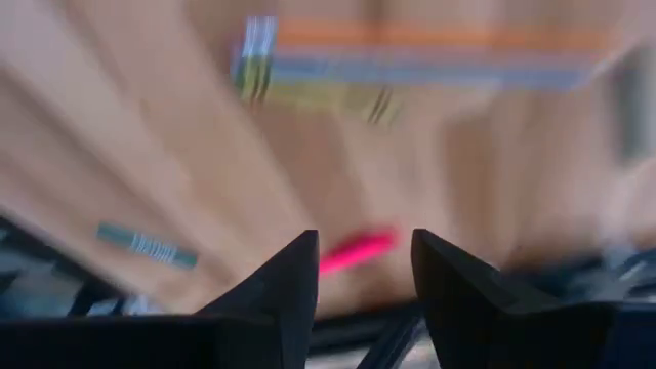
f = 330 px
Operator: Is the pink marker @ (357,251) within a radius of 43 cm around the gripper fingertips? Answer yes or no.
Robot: Yes.
